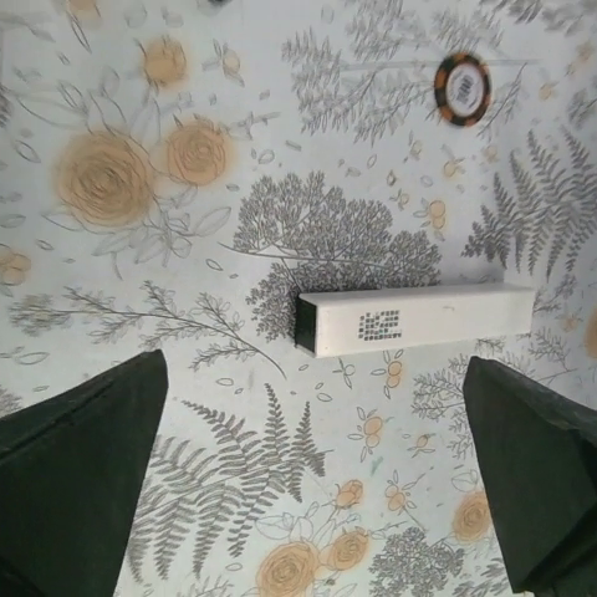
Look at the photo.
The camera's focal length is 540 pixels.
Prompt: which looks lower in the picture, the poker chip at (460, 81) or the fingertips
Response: The fingertips.

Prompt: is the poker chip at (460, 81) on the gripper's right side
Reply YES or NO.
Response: YES.

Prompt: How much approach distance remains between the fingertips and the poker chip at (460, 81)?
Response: Approx. 203 mm.

